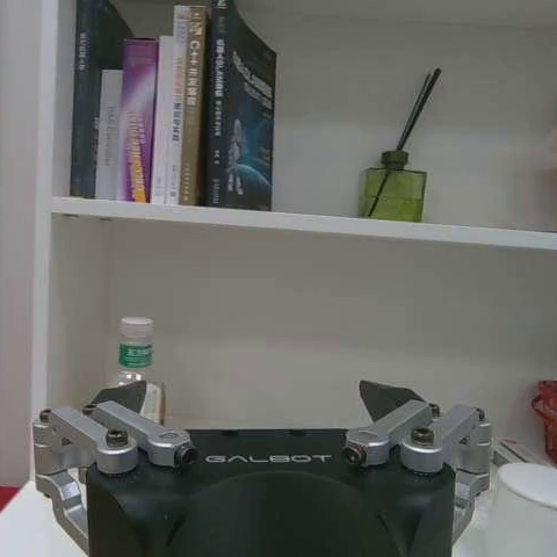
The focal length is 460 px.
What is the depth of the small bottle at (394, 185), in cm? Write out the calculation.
True span ≈ 9.3 cm
Opposite edges: (363, 182), (425, 188)
Span in pixels = sqrt((425 - 363)^2 + (188 - 182)^2) = 62 px
Depth = focal length * true span / span in pixels = 460 * 9.3 / 62 = 69.0 cm
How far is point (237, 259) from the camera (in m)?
0.747
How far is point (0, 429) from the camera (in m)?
0.804
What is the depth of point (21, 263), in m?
0.773
